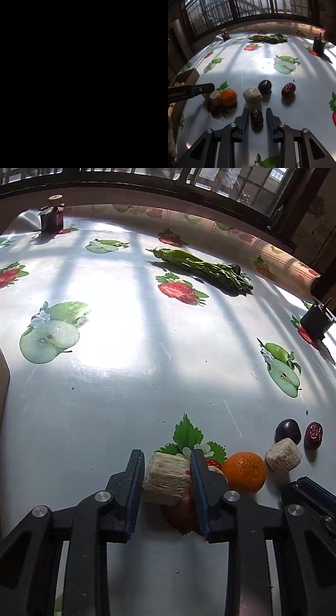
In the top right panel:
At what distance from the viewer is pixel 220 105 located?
15.0cm

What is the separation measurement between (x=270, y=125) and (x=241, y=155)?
70 mm

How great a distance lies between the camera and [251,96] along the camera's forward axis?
0.396ft

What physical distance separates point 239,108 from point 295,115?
0.10m

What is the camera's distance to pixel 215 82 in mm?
201

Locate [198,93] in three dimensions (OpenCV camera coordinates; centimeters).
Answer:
(-9.8, 1.6, 12.0)

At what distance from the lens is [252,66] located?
0.21 meters

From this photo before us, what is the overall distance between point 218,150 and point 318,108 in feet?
0.63

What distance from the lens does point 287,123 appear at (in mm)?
103

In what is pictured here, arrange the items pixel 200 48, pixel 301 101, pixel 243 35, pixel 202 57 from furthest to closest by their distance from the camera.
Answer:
1. pixel 200 48
2. pixel 243 35
3. pixel 202 57
4. pixel 301 101

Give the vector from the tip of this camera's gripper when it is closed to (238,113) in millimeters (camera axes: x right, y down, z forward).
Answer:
(-32, 6, 6)

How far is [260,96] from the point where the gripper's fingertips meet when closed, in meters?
0.03

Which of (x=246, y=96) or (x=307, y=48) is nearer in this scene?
(x=246, y=96)

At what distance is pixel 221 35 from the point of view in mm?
517

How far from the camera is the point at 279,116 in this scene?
0.373ft

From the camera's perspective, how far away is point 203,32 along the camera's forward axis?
126.6cm

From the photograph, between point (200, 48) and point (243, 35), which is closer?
point (243, 35)

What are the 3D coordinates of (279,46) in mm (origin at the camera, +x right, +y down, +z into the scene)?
(105, -152, 278)

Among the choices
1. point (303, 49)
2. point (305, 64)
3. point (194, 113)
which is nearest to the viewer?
point (194, 113)

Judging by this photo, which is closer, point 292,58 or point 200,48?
point 292,58

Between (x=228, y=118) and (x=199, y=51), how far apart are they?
6.627 feet

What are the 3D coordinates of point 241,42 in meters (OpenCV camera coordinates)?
(-0.059, -0.225, 0.388)

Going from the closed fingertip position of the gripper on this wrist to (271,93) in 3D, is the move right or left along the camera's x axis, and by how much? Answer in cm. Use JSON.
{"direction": "right", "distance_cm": 2.9}

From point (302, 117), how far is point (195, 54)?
2.29 m

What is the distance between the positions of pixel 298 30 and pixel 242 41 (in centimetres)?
38.7

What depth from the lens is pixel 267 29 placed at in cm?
46.0

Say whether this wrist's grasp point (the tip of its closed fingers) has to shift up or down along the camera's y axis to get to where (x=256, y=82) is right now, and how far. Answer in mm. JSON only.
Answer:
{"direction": "up", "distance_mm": 48}
